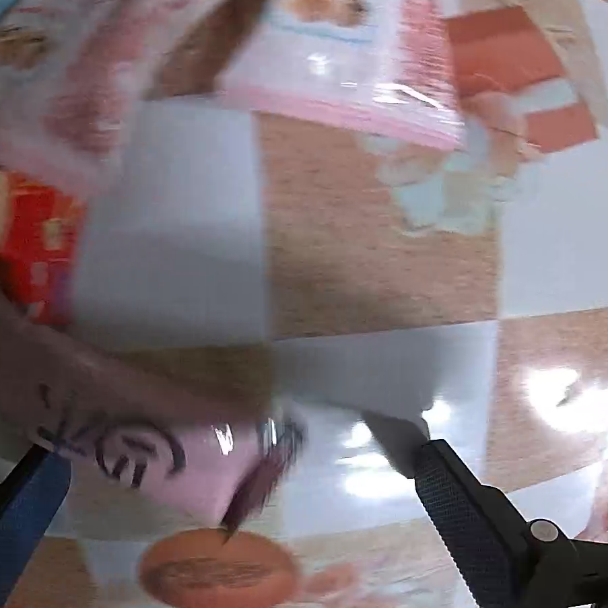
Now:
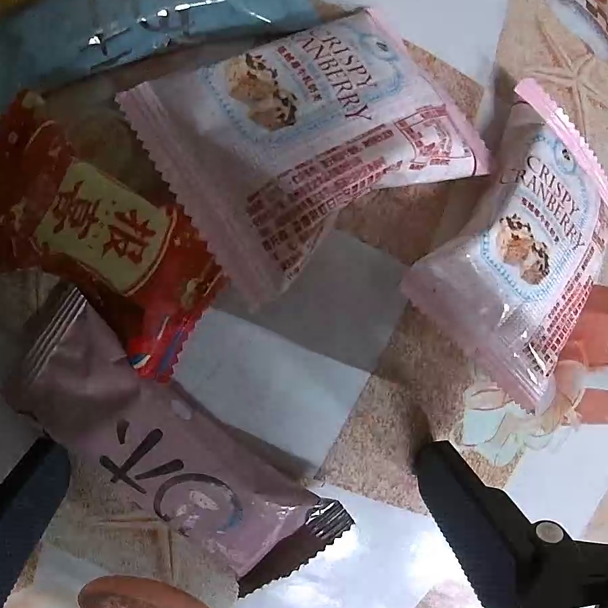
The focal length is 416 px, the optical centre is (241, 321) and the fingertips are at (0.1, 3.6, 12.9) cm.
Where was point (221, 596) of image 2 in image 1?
[264, 518]
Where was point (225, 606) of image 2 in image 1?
[277, 527]
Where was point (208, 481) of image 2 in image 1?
[133, 424]
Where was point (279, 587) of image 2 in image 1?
[308, 489]
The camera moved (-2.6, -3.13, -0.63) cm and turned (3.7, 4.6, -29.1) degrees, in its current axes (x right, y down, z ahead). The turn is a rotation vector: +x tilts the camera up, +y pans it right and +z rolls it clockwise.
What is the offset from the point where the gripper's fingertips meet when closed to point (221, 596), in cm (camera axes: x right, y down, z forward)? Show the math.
In image 1: (264, 518)
Lens distortion: significant, but it mostly cancels in the depth
Without the rotation = (264, 518) rotated by (-3.7, -4.6, 29.1) degrees = (122, 530)
Disparity in x = 122 − 221 = -99 px
Pixels from centre = 122 − 241 = -119 px
Depth = (focal length × move right − pixels from centre × move ahead) ÷ disparity = (416 × (-2.6) − (-119) × (-0.63)) ÷ (-99) = (-1081.6 − 74.97) ÷ (-99) = -1156.57 ÷ (-99) = 11.7 cm
Right of the camera ≈ -0.7 cm
Down from the camera ≈ 9.2 cm
Offset = (right, down, depth) − fingertips = (-0.7, 9.2, 11.7) − (0.1, 3.6, 12.9) = (-0.8, 5.6, -1.2) cm
Would the fingertips close on that exact spot? no
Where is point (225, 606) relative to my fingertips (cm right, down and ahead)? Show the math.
In image 1: (277, 527)
Lens distortion: significant, but it mostly cancels in the depth
Without the rotation = (277, 527) rotated by (-3.7, -4.6, 29.1) degrees = (130, 545)
Disparity in x = 130 − 225 = -95 px
Pixels from centre = 130 − 241 = -111 px
Depth = (focal length × move right − pixels from centre × move ahead) ÷ disparity = (416 × (-2.6) − (-111) × (-0.63)) ÷ (-95) = (-1081.6 − 69.93) ÷ (-95) = -1151.53 ÷ (-95) = 12.1 cm
Right of the camera ≈ -0.6 cm
Down from the camera ≈ 10.0 cm
Offset = (right, down, depth) − fingertips = (-0.6, 10.0, 12.1) − (0.1, 3.6, 12.9) = (-0.7, 6.4, -0.8) cm
Would the fingertips close on that exact spot? no
